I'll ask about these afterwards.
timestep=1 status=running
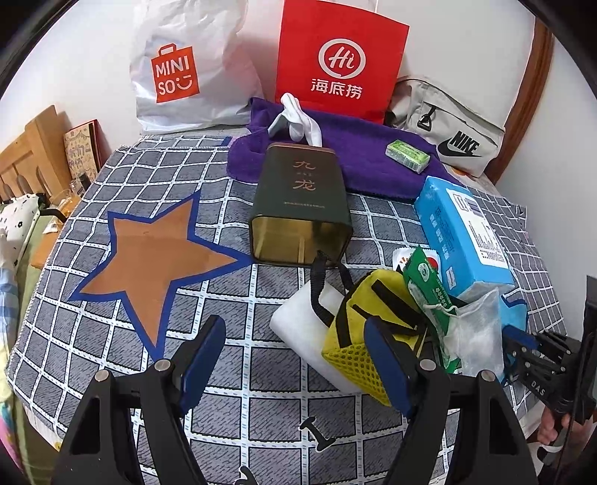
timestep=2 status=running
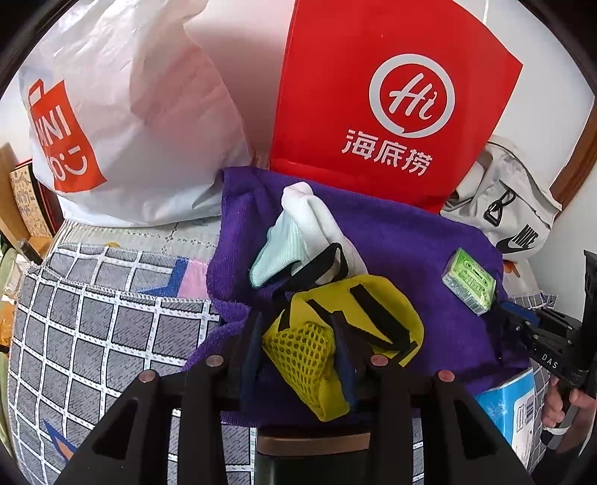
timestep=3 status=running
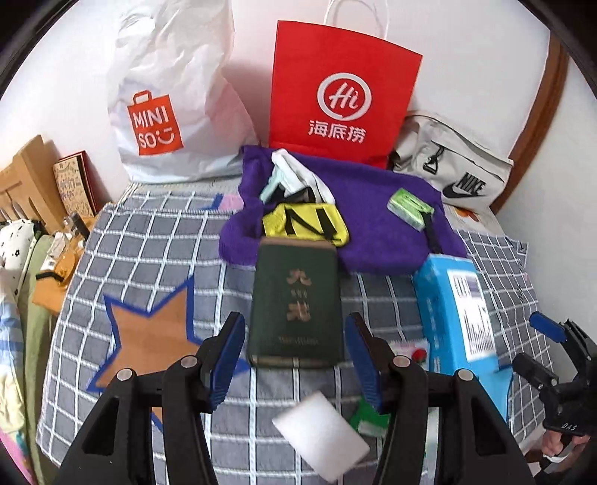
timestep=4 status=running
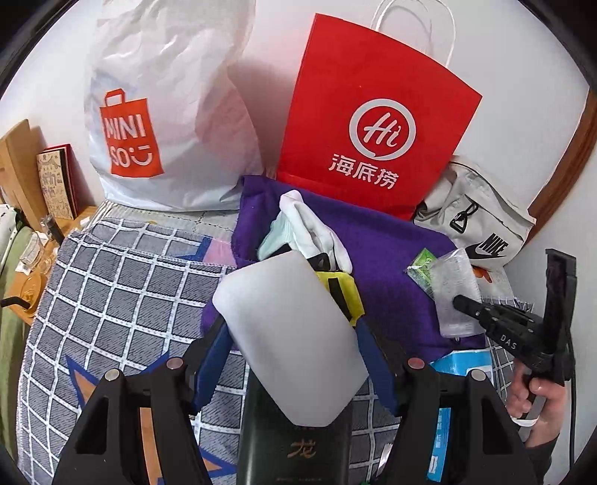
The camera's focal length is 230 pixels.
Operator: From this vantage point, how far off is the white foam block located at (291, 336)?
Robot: Roughly 103 mm
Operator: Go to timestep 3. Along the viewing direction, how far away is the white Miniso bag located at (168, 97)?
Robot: Roughly 201 mm
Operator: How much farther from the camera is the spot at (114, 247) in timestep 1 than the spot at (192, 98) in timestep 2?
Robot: 76 mm
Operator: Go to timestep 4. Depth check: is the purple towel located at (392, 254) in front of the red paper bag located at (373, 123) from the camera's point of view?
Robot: No
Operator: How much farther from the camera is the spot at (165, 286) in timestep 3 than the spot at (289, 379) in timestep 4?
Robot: 147 mm
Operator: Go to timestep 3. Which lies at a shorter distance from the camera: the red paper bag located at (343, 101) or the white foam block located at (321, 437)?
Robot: The white foam block
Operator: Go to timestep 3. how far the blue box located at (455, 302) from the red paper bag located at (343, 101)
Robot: Roughly 327 mm
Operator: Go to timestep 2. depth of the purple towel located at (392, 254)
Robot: Roughly 236 mm
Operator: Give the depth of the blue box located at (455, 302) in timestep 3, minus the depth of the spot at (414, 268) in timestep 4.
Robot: -84 mm
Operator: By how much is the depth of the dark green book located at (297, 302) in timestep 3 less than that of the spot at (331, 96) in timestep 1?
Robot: 164 mm
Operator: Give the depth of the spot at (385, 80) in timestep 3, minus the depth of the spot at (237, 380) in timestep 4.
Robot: 67 mm
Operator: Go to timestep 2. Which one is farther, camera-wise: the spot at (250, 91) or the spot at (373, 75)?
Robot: The spot at (250, 91)
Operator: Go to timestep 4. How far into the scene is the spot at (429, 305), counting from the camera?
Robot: Roughly 288 mm
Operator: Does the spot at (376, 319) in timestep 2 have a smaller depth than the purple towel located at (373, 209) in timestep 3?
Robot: Yes
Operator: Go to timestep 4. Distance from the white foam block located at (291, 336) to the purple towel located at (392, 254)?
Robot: Roughly 269 mm
